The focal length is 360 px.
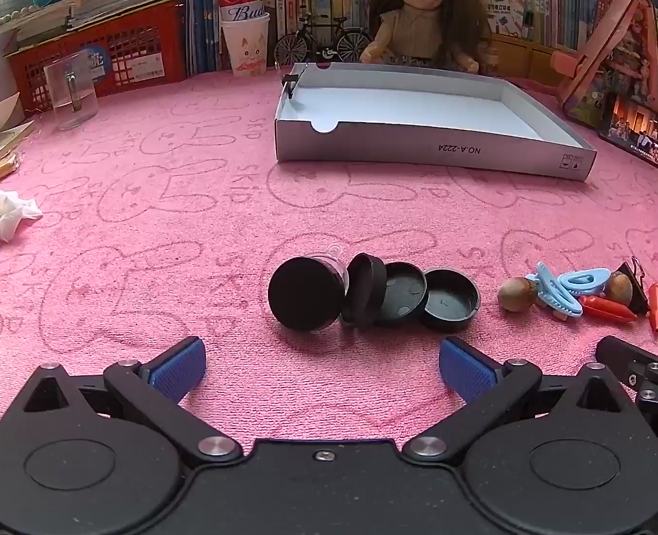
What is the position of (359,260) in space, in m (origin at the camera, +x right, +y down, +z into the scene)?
(0.013, -0.003, 0.156)

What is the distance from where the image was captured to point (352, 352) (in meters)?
0.159

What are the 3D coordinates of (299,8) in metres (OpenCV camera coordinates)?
(-0.050, -0.441, 0.501)

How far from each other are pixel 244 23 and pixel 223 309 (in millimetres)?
457

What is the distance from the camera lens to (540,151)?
0.266 meters

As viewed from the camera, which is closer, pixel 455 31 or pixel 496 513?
pixel 496 513

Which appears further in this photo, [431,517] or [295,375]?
[295,375]

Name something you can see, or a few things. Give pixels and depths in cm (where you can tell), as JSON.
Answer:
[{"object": "shallow white box", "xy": [428, 143], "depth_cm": 26.5}, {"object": "clear glass", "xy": [71, 90]}, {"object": "red basket", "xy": [105, 58], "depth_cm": 46.2}]

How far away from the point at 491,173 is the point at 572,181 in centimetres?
9.5

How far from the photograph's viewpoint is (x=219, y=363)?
153mm

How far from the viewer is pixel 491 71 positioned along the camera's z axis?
501 mm

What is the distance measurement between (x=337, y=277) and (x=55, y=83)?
0.499m

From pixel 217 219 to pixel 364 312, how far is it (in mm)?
127

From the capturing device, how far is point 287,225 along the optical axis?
22.1 cm

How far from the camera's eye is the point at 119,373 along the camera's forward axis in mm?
82

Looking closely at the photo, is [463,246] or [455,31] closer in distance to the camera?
[463,246]

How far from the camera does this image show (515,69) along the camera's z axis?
53.6 cm

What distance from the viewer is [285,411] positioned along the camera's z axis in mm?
139
